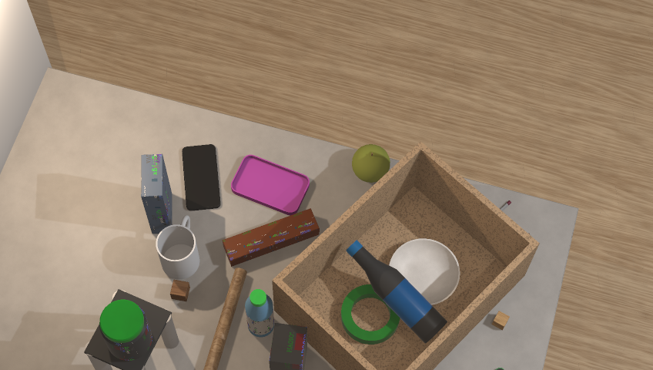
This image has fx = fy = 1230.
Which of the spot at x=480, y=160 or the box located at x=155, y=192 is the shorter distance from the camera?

The box located at x=155, y=192

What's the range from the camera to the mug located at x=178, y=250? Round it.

8 feet

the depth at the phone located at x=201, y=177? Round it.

8 feet

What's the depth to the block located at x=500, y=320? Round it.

8 feet

